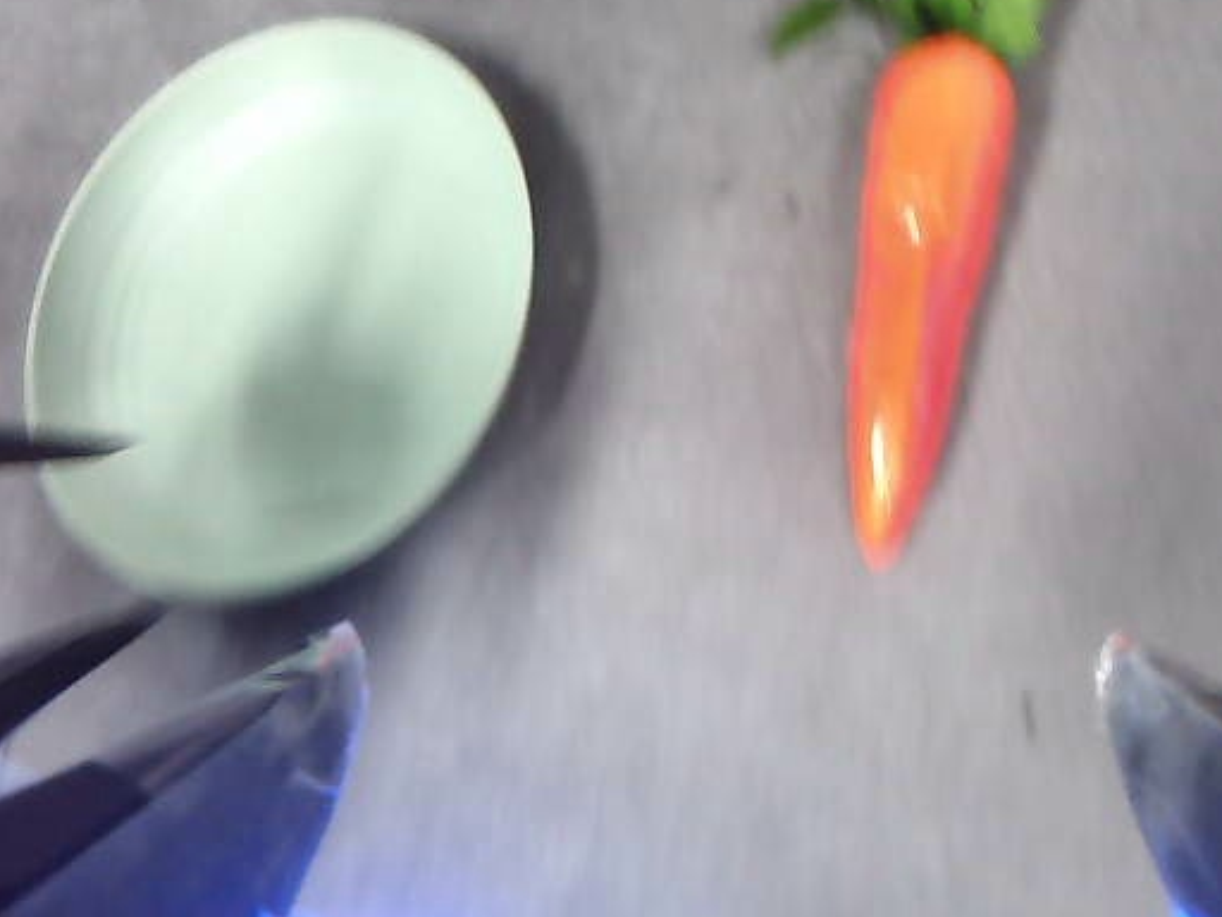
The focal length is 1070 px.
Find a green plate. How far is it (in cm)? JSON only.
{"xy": [282, 294], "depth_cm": 38.8}
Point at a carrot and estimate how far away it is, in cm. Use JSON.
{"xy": [967, 8], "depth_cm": 30.8}
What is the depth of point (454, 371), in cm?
35.9
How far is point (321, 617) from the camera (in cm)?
35.3
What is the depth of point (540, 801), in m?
0.320
